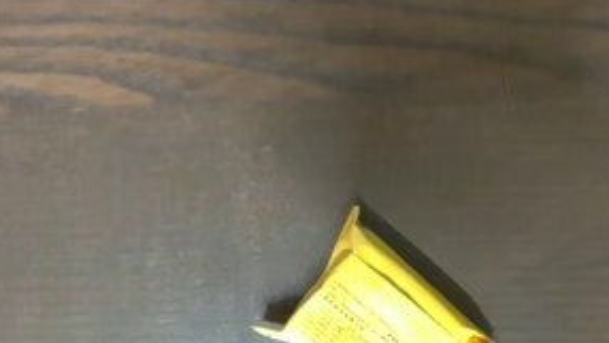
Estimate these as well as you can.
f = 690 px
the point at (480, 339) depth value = 24 cm.
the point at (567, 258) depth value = 26 cm.
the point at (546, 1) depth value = 28 cm.
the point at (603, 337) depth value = 25 cm.
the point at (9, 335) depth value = 28 cm.
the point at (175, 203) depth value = 28 cm.
